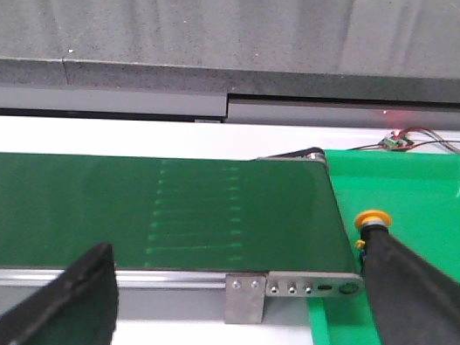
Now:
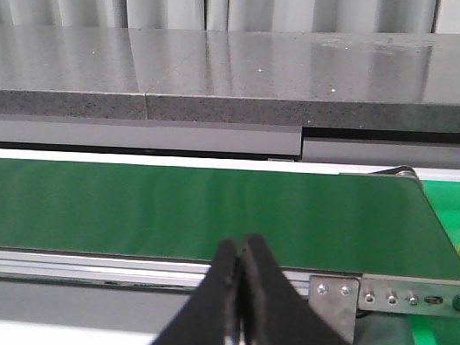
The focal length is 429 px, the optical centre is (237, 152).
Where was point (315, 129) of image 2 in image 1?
[239, 95]
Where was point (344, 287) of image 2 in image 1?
[254, 282]
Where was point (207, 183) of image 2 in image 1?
[133, 175]
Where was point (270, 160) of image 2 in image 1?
[196, 121]
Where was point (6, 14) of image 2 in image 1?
out of view
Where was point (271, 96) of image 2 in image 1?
[196, 62]
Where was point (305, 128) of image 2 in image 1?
[229, 94]
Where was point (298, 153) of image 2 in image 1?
[223, 114]
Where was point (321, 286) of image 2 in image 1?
[235, 282]
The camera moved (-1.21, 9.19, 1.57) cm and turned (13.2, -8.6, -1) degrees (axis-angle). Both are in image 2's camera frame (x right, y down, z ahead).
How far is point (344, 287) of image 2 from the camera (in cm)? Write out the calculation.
In image 1: (254, 282)
Lens distortion: small
Corrected for the turn = (254, 282) rotated by (-13.2, 8.6, 1) degrees = (322, 405)
Disparity in y = 405 - 287 = 118 px
Pixels from centre = 405 - 152 = 253 px
Depth = (focal length · move down - pixels from centre · move ahead) / disparity = (429 · 9.19 - 253 · 1.57) / 118 = (3942.51 - 397.21) / 118 = 3545.3 / 118 = 30.0 cm
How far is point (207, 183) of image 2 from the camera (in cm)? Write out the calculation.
In image 1: (133, 175)
Lens distortion: small
Corrected for the turn = (133, 175) rotated by (-13.2, 8.6, 1) degrees = (196, 274)
Disparity in y = 274 - 183 = 91 px
Pixels from centre = 274 - 152 = 122 px
Depth = (focal length · move down - pixels from centre · move ahead) / disparity = (429 · 9.19 - 122 · 1.57) / 91 = (3942.51 - 191.54) / 91 = 3750.97 / 91 = 41.2 cm
